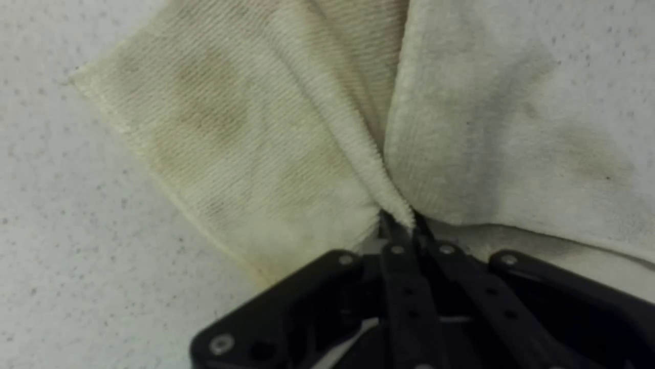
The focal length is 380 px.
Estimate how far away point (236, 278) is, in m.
0.177
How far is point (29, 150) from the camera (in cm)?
16.4
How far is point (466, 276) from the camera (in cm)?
10.6
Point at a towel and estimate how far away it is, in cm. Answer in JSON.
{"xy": [310, 113], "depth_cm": 16.8}
